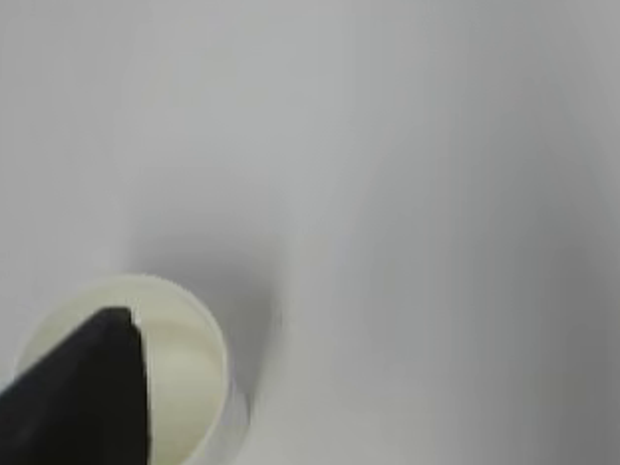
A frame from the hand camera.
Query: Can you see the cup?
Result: yes
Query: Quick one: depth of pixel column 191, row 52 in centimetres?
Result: 47.5 cm
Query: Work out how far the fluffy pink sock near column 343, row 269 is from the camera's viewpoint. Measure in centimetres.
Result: fluffy pink sock not visible
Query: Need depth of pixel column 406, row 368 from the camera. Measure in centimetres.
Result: 40.8 cm
